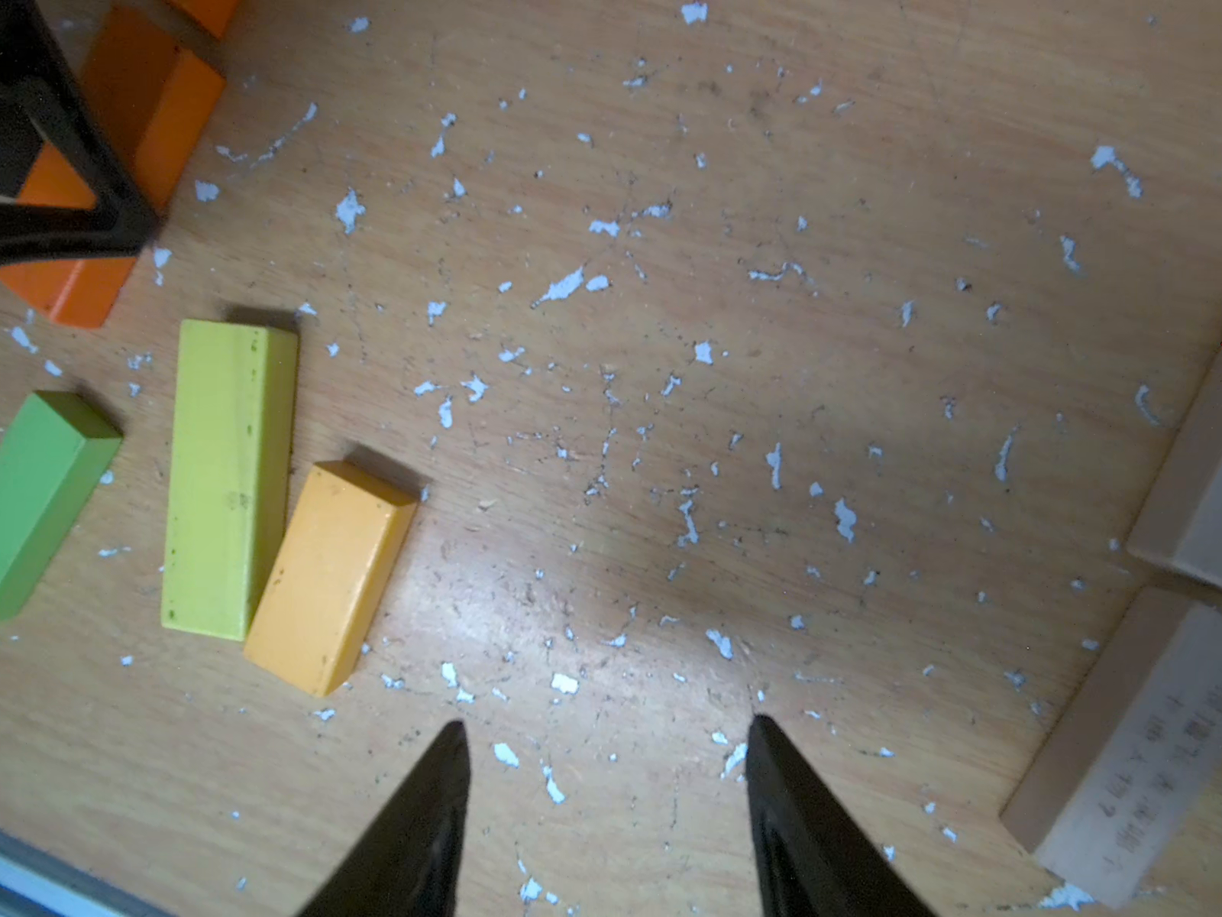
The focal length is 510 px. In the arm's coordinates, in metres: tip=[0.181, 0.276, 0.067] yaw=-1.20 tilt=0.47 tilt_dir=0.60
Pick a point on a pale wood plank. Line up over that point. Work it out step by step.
Pale wood plank: pixel (1155, 740)
Where the gripper would land: (617, 632)
Error right in the picture ≈ 0.136 m
Error up in the picture ≈ -0.014 m
Picture right, in the arm's axes = (cos(yaw), sin(yaw)) = (cos(-1.20), sin(-1.20)) = (0.362, -0.932)
Picture up, in the arm's axes = (-sin(yaw), cos(yaw)) = (0.932, 0.362)
Move = error right × picture right + error up × picture up = 0.136 × (0.362, -0.932) + (-0.014) × (0.932, 0.362) = (0.036, -0.132) m
New position = tip + move = (0.181, 0.276) + (0.036, -0.132) = (0.217, 0.144) m
Distance to move = √(0.036² + (-0.132)²) = 0.137 m
Lined up before the move (within 0.02 m)? 0.137 ≥ 0.02, so no
